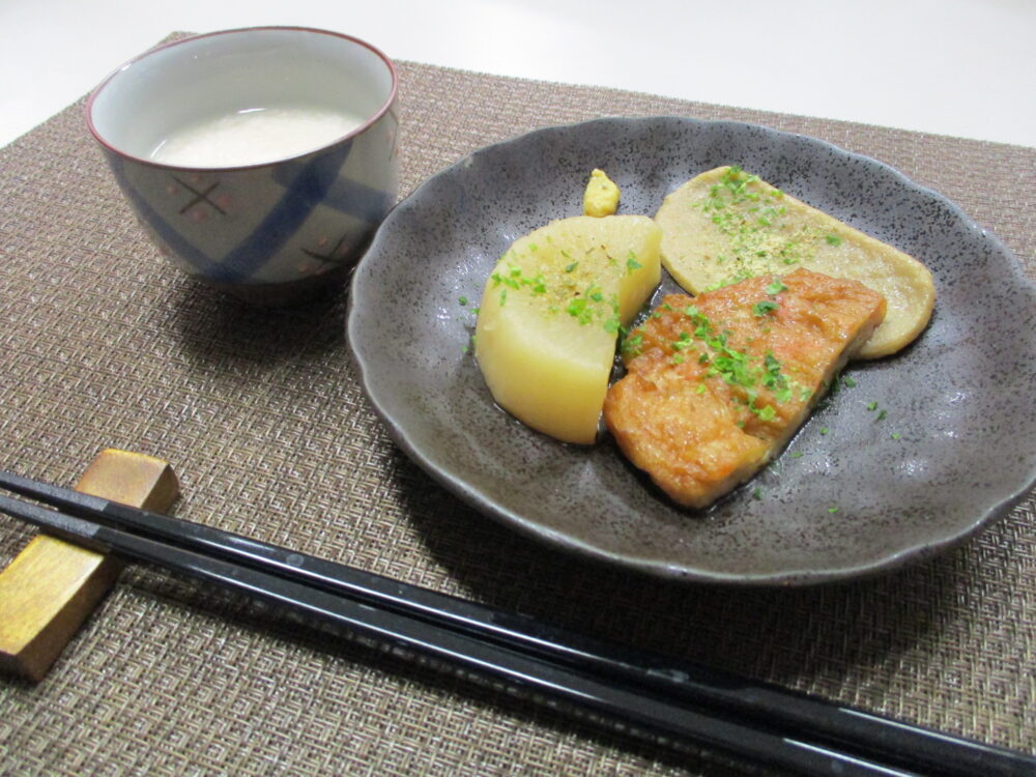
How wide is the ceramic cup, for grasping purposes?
approximately 9.2 cm
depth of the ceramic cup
approximately 29.7 cm
